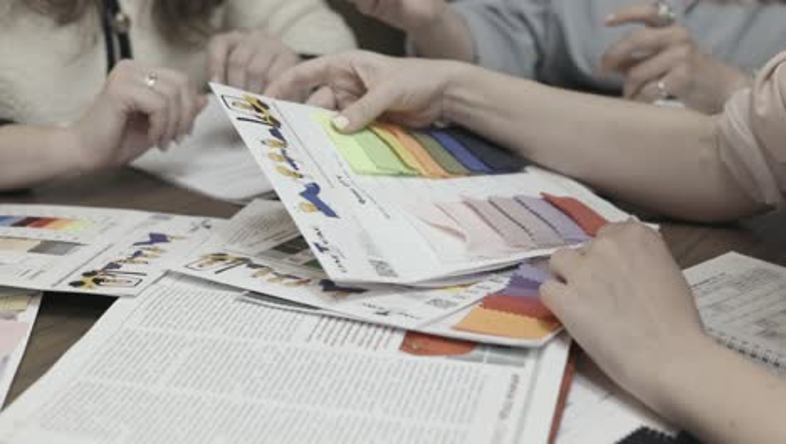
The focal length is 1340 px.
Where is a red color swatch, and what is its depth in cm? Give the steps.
Pixel: (578, 212)
Endpoints: (543, 194), (602, 227)
Size in pixels = sqrt((602 - 543)^2 + (227 - 194)^2) = 68 px
Physical size: about 5.0 cm
Depth = focal length * physical size / size in pixels = 1340 * 5.0 / 68 = 98.5 cm
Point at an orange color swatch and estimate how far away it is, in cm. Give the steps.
Pixel: (506, 325)
Endpoints: (455, 325), (555, 330)
Size in pixels = sqrt((555 - 455)^2 + (330 - 325)^2) = 100 px
Physical size: about 6.1 cm
Depth = focal length * physical size / size in pixels = 1340 * 6.1 / 100 = 81.7 cm
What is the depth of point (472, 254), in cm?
88.9
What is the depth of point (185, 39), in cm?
133.9
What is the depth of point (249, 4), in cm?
138.3
